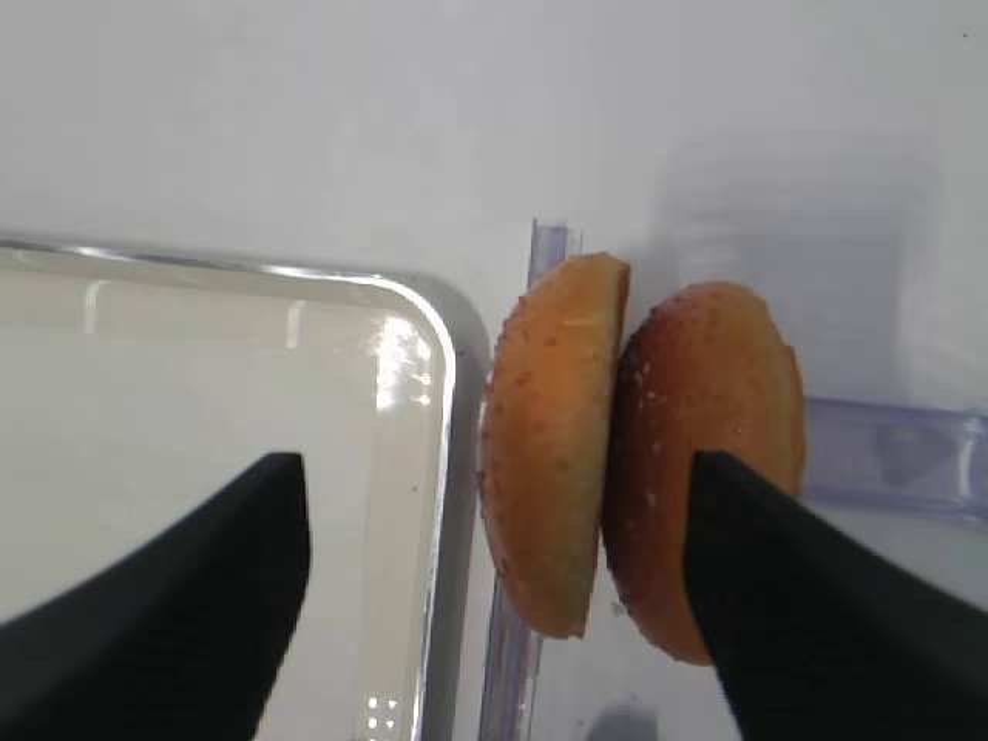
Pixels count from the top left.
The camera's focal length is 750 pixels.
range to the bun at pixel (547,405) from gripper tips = 3.1 cm
